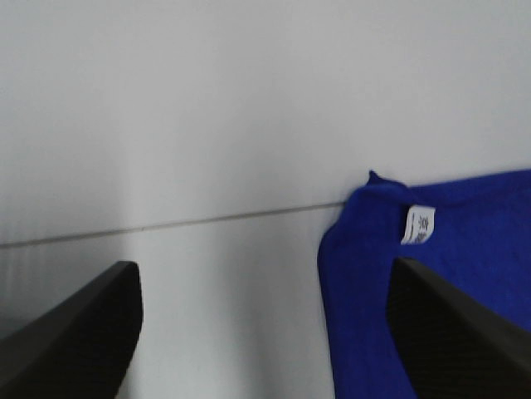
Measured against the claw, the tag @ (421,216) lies right.
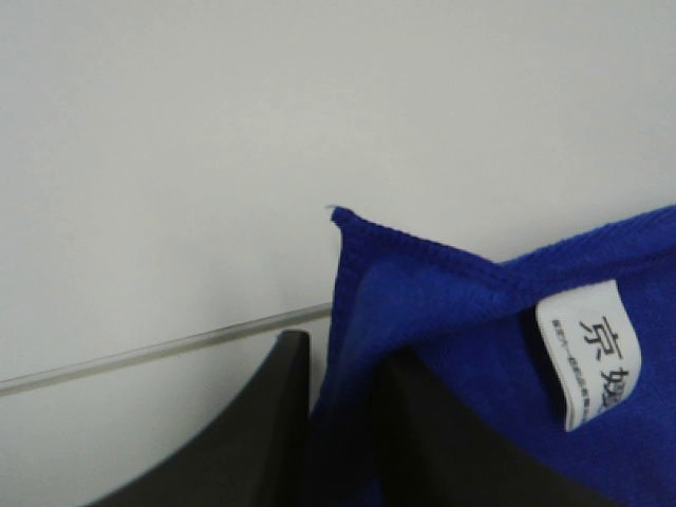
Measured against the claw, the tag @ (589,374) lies right.
